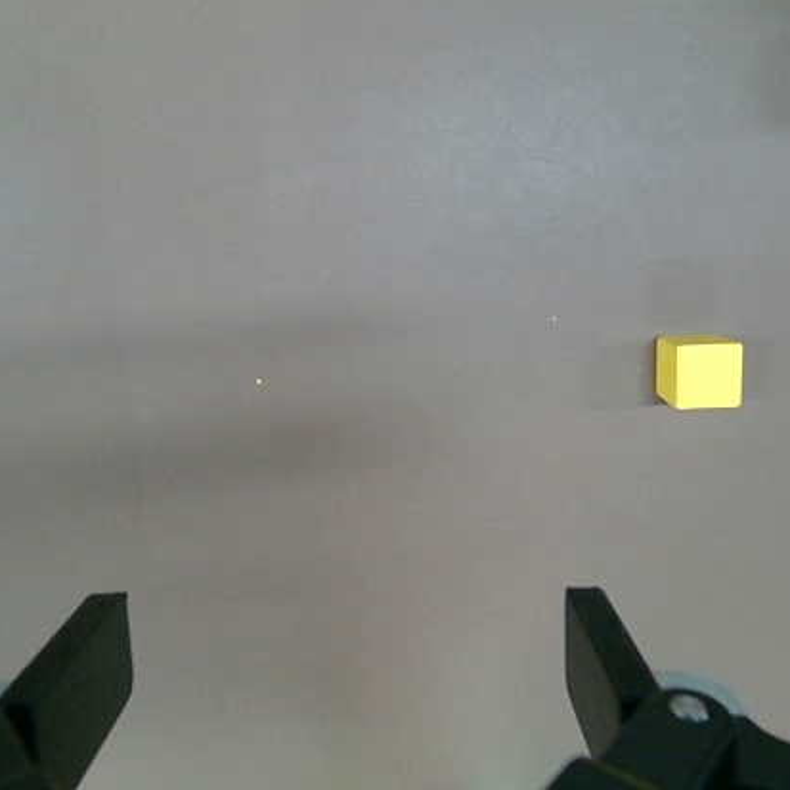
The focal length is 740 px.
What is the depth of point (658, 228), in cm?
58.8
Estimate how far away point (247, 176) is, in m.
0.587
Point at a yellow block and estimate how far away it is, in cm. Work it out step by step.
Pixel: (695, 364)
Edges: (657, 372), (741, 372)
Span in pixels = 741 - 657 = 84 px
True span ~ 6.2 cm
Distance from the camera = focal length * true span / span in pixels = 740 * 6.2 / 84 = 54.6 cm
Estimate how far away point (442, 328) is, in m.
0.602
